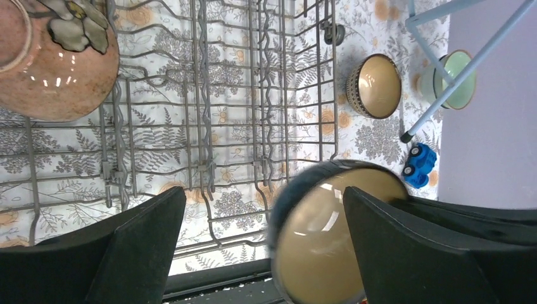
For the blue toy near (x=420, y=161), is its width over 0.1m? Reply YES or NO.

NO

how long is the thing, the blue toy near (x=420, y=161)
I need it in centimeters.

9.4cm

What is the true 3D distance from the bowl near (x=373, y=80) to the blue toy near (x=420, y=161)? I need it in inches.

8.8in

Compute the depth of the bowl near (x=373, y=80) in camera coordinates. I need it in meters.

0.508m

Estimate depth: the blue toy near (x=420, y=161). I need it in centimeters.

59.5cm

